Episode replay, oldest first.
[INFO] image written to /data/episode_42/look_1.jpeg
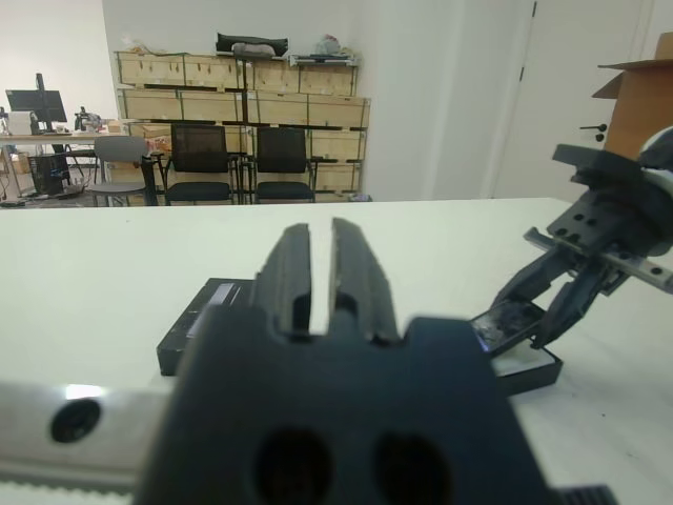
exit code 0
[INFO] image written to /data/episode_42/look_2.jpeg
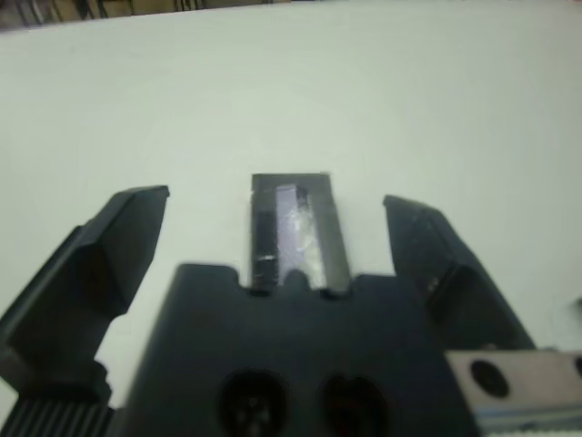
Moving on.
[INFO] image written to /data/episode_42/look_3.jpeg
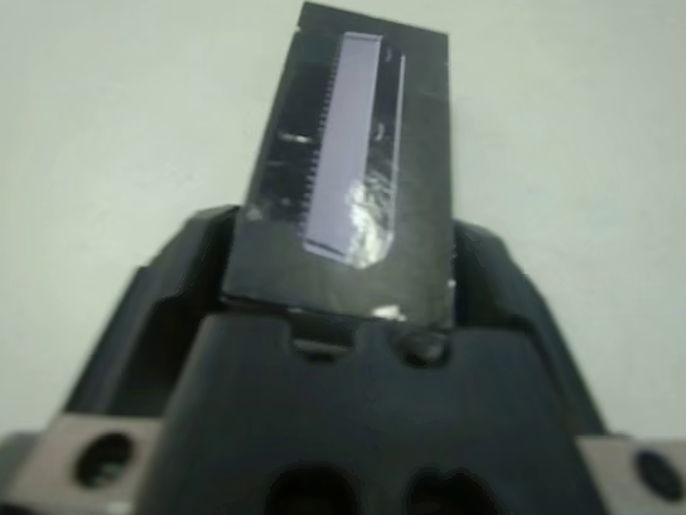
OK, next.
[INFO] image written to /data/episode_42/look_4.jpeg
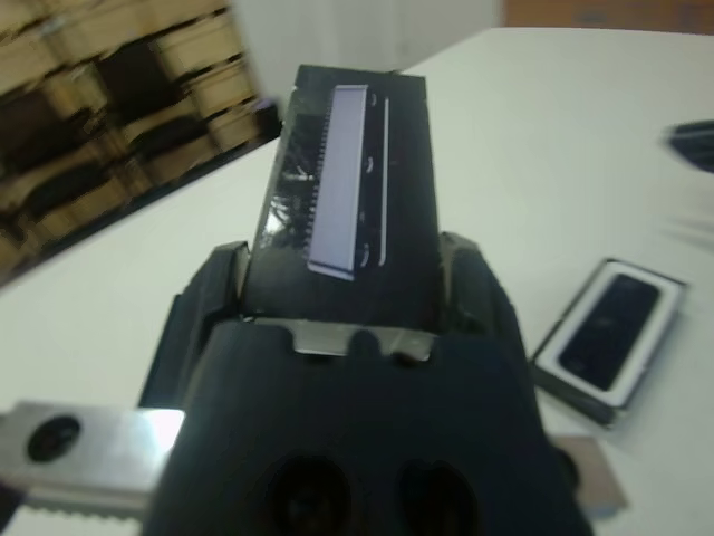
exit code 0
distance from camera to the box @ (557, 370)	17.9 cm
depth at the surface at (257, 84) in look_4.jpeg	235.6 cm
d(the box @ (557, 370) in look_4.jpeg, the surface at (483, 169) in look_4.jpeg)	26.1 cm
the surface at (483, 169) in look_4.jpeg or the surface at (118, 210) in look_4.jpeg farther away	the surface at (118, 210) in look_4.jpeg
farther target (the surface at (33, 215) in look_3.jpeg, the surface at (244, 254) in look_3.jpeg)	the surface at (33, 215) in look_3.jpeg
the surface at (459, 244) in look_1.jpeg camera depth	50.7 cm
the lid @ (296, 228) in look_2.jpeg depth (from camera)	15.5 cm
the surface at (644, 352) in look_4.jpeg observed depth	17.6 cm
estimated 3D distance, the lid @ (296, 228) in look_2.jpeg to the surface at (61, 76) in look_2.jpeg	32.1 cm
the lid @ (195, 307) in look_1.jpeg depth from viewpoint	26.4 cm
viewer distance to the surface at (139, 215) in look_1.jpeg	60.1 cm
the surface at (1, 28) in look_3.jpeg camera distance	12.8 cm
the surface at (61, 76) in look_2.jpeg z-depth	28.7 cm
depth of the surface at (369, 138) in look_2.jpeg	25.1 cm
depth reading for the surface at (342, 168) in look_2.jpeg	22.5 cm
